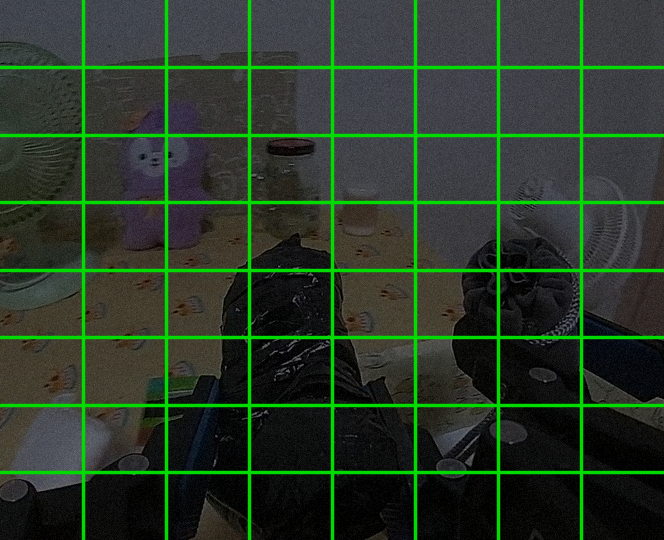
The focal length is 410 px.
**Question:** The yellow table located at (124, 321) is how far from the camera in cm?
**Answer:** 40.8

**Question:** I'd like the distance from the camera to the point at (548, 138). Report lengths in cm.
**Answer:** 80.4

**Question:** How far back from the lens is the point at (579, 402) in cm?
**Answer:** 7.1

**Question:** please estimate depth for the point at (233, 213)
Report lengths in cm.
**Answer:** 69.4

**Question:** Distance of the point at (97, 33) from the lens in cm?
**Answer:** 48.8

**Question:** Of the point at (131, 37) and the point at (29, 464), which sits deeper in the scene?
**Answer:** point at (131, 37)

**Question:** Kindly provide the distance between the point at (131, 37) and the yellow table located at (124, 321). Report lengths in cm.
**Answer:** 44.2

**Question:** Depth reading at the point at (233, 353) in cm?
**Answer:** 11.2

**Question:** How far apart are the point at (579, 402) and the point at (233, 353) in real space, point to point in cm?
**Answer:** 8.9

